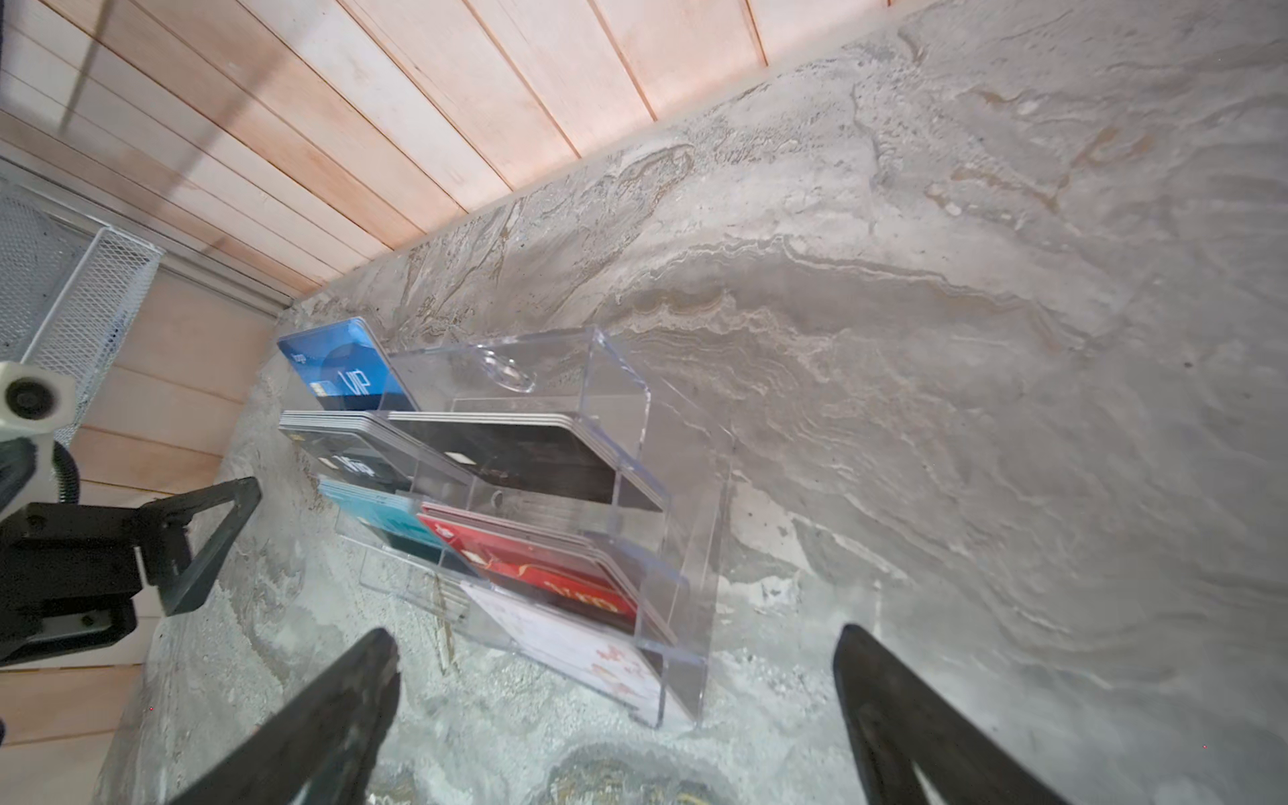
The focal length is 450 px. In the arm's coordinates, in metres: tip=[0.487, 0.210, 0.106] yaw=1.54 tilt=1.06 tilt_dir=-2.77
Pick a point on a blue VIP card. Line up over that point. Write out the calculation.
Blue VIP card: pixel (343, 361)
Spot straight below the gripper: (753, 644)
Gap right in the picture ≈ -0.121 m
Gap up in the picture ≈ 0.099 m
Picture right, in the arm's axes = (cos(yaw), sin(yaw)) = (cos(1.54), sin(1.54)) = (0.031, 1.000)
Picture up, in the arm's axes = (-sin(yaw), cos(yaw)) = (-1.000, 0.031)
Move = gap right × picture right + gap up × picture up = -0.121 × (0.031, 1.000) + 0.099 × (-1.000, 0.031) = (-0.103, -0.118) m
Target = tip + move = (0.487, 0.210) + (-0.103, -0.118) = (0.384, 0.092) m
Distance to move = √((-0.103)² + (-0.118)²) = 0.157 m
Already lined up (within 0.02 m)? 0.157 ≥ 0.02, so no
